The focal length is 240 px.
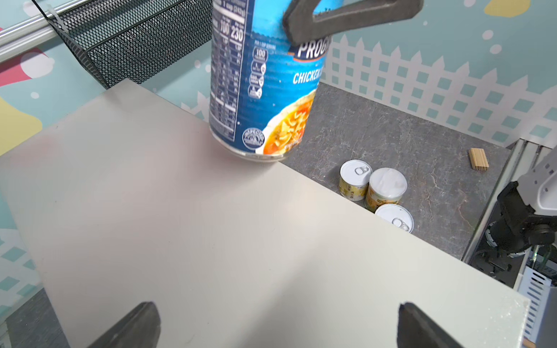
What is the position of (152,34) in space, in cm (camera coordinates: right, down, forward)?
(-21.5, -22.2, 41.1)

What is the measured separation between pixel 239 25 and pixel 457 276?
20.3 centimetres

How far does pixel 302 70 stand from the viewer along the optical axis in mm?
153

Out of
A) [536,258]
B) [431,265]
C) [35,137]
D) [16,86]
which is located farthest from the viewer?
[536,258]

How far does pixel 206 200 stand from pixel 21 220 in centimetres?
19.7

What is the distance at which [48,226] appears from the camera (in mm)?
233

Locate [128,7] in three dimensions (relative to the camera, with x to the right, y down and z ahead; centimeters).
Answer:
(-30.7, -31.7, 49.3)

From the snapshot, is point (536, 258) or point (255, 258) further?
point (536, 258)

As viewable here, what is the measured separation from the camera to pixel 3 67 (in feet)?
1.388

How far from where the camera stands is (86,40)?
478 millimetres

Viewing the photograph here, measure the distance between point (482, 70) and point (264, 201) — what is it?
712mm

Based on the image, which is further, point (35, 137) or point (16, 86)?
point (16, 86)

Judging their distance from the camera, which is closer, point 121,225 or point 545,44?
point 121,225

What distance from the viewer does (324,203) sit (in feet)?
0.681

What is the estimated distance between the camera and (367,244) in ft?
0.595

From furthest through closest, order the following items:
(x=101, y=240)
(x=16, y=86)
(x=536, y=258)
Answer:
(x=536, y=258), (x=16, y=86), (x=101, y=240)

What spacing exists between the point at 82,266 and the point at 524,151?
0.915 metres

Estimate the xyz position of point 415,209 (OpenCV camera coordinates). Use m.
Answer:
(0.322, 0.080, 0.570)

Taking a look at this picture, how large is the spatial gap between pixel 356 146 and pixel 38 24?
728 millimetres

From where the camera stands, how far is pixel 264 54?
144 millimetres

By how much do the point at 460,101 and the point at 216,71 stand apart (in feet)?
2.552

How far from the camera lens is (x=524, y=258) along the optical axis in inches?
18.52

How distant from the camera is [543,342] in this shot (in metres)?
0.398
